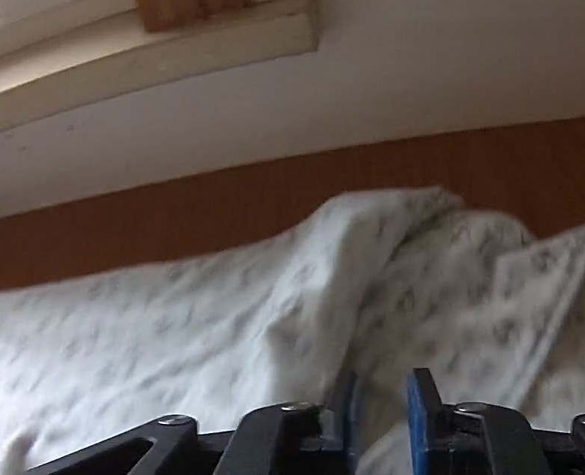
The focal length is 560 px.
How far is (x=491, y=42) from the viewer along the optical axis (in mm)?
341

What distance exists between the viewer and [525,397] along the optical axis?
0.197 m

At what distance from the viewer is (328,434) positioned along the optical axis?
0.310 ft

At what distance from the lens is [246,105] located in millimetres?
380

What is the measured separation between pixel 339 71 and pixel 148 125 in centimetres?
14.1

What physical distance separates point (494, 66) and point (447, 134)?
0.059 meters

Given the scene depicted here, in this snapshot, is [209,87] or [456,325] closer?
[456,325]

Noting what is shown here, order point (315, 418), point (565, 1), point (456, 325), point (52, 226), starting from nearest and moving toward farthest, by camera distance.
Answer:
point (315, 418) < point (456, 325) < point (565, 1) < point (52, 226)

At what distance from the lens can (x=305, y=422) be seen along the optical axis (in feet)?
0.312

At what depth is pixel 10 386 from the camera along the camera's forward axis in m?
0.262

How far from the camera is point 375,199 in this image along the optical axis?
0.288 metres

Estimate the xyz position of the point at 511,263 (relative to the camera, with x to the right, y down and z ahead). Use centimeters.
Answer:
(10.0, 1.2, 24.3)

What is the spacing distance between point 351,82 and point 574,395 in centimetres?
25.1

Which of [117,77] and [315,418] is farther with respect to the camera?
[117,77]

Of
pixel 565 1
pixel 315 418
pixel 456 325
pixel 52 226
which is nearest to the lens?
pixel 315 418

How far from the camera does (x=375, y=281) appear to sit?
25.5 centimetres

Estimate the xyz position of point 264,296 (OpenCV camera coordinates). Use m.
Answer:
(-0.013, 0.028, 0.267)

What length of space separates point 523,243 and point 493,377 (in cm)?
7.5

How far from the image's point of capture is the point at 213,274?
0.297 metres

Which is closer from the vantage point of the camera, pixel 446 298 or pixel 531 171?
pixel 446 298

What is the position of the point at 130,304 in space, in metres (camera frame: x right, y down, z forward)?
(-0.089, 0.035, 0.295)

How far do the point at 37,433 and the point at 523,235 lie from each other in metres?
0.247

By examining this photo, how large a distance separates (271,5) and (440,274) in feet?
0.636
